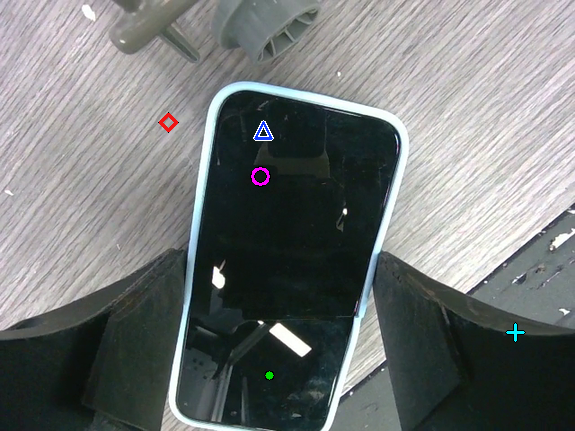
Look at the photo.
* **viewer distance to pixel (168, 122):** 13.9 centimetres
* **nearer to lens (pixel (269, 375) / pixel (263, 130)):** pixel (263, 130)
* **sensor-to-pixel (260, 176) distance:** 13.3 centimetres
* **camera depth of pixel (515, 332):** 6.4 centimetres
